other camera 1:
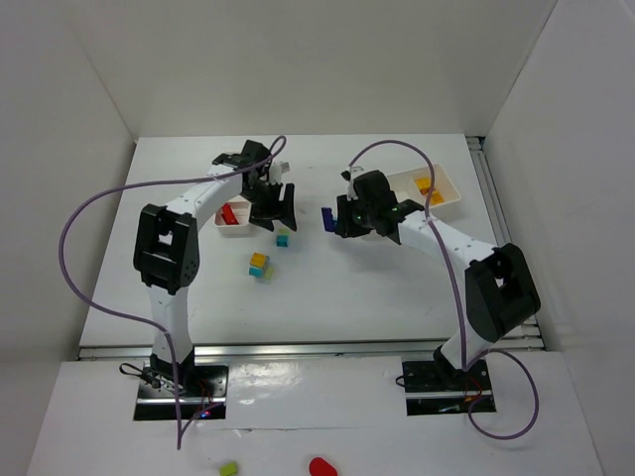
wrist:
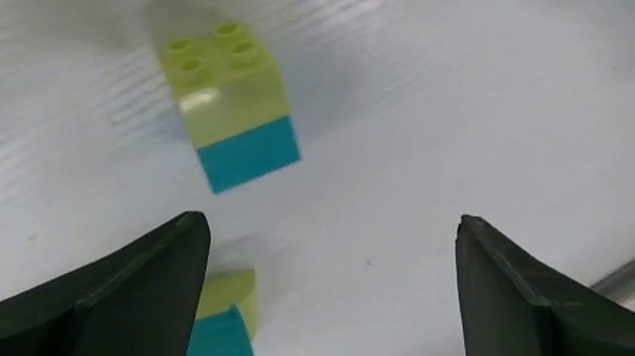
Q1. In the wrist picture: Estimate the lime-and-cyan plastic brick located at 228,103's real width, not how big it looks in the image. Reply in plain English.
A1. The lime-and-cyan plastic brick located at 228,103 is roughly 31 millimeters across.

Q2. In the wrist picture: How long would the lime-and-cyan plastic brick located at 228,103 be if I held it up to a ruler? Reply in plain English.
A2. The span of the lime-and-cyan plastic brick located at 228,103 along its longest direction is 58 millimeters.

